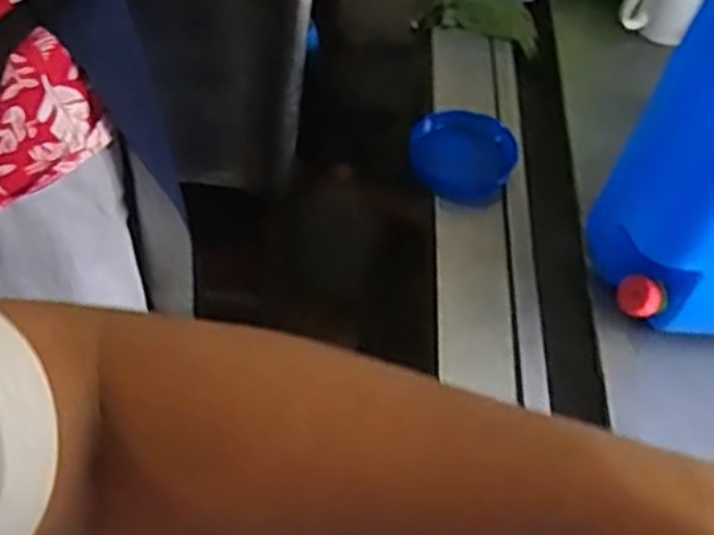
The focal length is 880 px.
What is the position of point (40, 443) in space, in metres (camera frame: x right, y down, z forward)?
(-0.095, 0.053, 0.258)

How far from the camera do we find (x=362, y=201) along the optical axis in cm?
136.8

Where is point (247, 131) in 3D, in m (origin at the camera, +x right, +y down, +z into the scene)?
(-0.132, -0.165, 1.061)

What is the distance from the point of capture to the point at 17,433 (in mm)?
253

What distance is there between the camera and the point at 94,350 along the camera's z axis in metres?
0.29

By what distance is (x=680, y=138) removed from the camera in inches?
29.71

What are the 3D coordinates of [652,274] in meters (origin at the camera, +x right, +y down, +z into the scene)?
(0.280, 0.007, 0.867)

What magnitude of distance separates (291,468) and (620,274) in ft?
2.17

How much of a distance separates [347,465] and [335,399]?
23 mm

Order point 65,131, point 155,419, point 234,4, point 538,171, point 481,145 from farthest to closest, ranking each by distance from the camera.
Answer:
point 538,171 → point 481,145 → point 234,4 → point 65,131 → point 155,419

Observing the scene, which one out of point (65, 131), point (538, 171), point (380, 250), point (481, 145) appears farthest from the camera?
point (380, 250)

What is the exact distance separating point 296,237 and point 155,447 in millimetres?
1029

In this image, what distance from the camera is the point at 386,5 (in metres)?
1.45

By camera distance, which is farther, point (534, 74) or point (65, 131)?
point (534, 74)

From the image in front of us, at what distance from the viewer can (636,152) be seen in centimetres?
83.0

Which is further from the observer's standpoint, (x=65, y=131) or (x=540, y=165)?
(x=540, y=165)

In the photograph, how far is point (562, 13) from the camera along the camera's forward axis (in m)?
1.22

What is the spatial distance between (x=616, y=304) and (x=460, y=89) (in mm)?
399

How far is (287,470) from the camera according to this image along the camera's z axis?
0.946ft

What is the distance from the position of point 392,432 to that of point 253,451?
4.7 cm

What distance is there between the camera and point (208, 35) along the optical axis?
94.6cm

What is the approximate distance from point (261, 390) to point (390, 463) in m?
0.05

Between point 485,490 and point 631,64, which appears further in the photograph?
point 631,64
